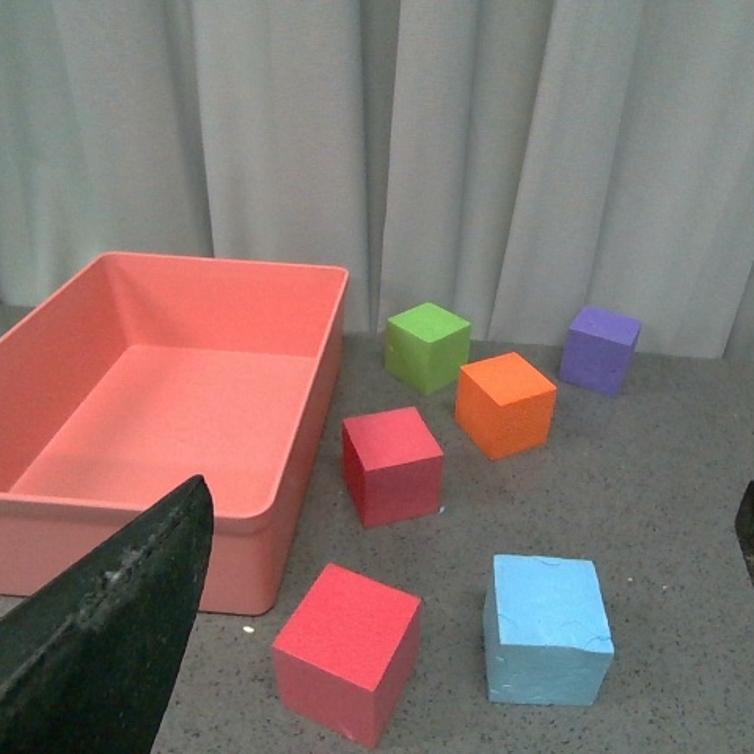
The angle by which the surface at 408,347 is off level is 89°.
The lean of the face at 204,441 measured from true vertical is 89°.
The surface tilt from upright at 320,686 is 0°.
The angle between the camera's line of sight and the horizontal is 33°.
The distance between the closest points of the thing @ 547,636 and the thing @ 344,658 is 3.9 centimeters.
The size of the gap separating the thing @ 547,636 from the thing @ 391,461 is 9.5 centimeters.
